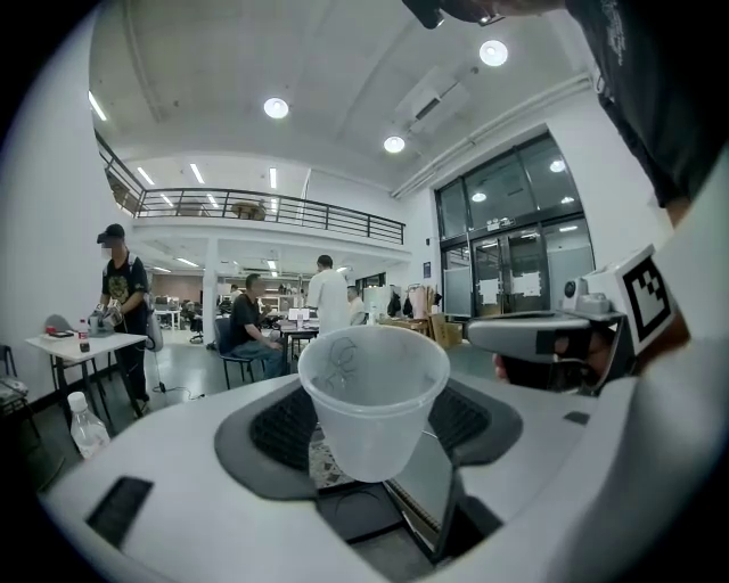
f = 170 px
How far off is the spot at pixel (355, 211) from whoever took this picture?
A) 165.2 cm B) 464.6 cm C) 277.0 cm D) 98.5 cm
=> B
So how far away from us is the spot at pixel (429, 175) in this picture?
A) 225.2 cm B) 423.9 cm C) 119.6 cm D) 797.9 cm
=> B
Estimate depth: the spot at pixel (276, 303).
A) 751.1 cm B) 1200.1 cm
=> A
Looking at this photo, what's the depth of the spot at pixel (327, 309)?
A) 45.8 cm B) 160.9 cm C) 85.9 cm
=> B
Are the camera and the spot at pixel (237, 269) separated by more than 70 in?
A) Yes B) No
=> A
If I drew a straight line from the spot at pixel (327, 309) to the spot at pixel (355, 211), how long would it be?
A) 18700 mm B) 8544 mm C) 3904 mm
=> C
